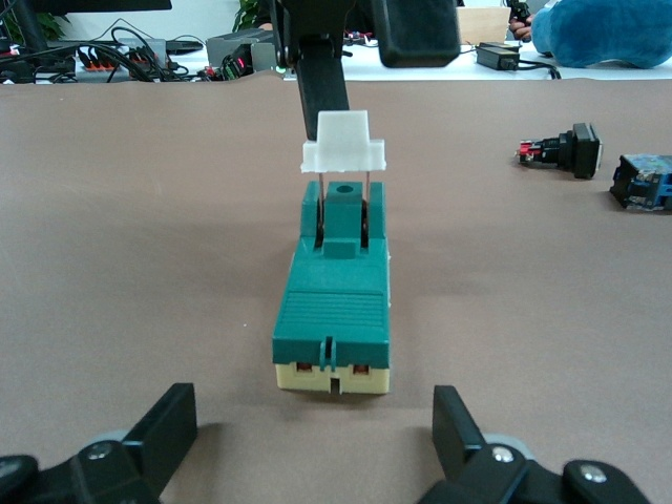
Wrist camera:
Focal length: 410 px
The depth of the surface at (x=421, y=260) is 238 mm.
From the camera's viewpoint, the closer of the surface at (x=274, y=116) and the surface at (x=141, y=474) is the surface at (x=141, y=474).
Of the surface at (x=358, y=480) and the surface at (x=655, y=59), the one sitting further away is the surface at (x=655, y=59).
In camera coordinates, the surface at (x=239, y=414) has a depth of 153 mm.
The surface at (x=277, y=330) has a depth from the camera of 150 mm.
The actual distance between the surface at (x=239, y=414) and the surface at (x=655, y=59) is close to 968 mm.
